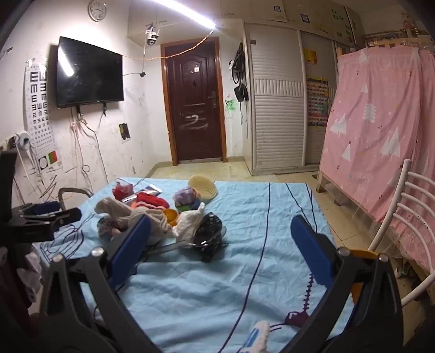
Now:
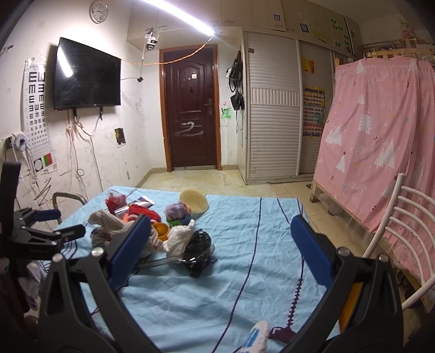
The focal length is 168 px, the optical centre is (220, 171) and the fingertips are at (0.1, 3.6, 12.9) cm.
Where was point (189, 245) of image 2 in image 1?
[200, 228]
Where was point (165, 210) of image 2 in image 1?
[174, 196]
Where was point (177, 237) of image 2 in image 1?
[187, 221]
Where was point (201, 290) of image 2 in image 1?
[213, 275]
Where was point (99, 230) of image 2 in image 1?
[106, 218]
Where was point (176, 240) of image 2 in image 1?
[186, 224]
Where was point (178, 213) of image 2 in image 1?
[187, 198]
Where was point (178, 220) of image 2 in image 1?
[187, 205]
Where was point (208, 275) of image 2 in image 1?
[219, 260]
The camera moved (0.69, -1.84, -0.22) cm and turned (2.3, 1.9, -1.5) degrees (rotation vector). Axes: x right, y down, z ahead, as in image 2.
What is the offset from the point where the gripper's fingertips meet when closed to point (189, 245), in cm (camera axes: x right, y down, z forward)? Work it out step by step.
Match in image 1: (200, 228)
Lens distortion: too large to triangulate
Depth by eye ~ 22.9 cm
Right of the camera ~ -4.6 cm
Down from the camera ~ 11.0 cm
From the fingertips = (right, down, depth) - fingertips = (-4.6, 11.0, 22.9) - (0.1, 3.6, 12.9) = (-4.7, 7.4, 10.0) cm
Between the fingers? no
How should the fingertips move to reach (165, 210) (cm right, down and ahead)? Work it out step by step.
Match in image 1: (174, 196)
Lens distortion: small
With the camera's turn undone = (174, 196) rotated by (-2.3, -1.9, 1.5) degrees = (167, 202)
Disparity in y = 202 - 210 = -8 px, too small to triangulate
Depth by eye ~ 30.5 cm
Right of the camera ~ -10.6 cm
Down from the camera ~ 7.6 cm
From the fingertips = (right, down, depth) - fingertips = (-10.6, 7.6, 30.5) - (0.1, 3.6, 12.9) = (-10.7, 4.0, 17.6) cm
Between the fingers? no
